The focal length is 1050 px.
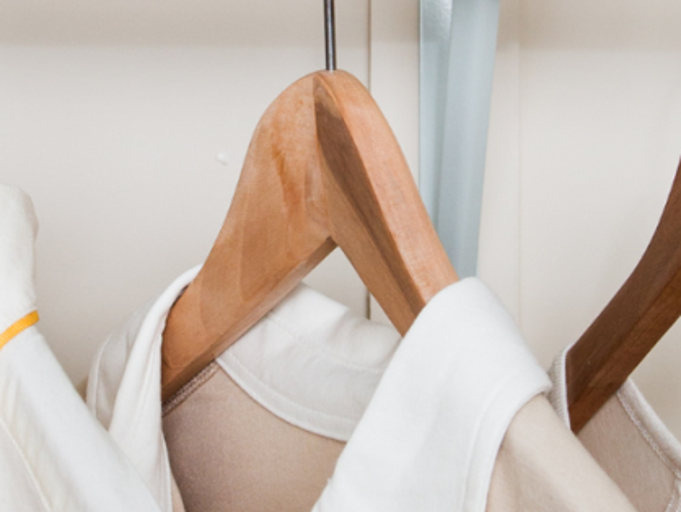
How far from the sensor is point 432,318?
12.6 inches

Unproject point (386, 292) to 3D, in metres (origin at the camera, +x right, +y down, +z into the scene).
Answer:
(0.02, 0.01, 0.36)

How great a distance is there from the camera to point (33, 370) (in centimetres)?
33

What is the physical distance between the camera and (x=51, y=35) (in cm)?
59

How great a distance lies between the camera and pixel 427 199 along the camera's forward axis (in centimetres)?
57

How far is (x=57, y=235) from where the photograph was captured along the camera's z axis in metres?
0.62

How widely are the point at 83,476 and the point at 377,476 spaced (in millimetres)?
89

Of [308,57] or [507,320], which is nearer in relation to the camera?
[507,320]

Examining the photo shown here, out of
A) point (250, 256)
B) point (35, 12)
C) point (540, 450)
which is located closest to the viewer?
point (540, 450)

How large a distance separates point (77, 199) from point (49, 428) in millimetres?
318

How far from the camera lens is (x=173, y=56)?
0.60m

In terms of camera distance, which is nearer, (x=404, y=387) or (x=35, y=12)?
(x=404, y=387)

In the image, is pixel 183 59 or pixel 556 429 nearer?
pixel 556 429

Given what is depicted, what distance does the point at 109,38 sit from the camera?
0.60 m

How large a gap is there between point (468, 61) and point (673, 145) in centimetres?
21

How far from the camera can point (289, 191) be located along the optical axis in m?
0.40

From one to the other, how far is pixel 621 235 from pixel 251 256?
1.06 ft

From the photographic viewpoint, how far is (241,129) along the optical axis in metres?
0.61

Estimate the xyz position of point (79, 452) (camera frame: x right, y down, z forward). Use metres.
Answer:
(-0.08, 0.06, 0.31)

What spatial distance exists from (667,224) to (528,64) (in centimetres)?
23

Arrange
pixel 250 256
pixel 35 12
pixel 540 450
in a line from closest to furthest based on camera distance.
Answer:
pixel 540 450
pixel 250 256
pixel 35 12

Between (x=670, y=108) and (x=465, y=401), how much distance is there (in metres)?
0.40

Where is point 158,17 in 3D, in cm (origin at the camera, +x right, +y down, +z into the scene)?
(-11, -14, 60)
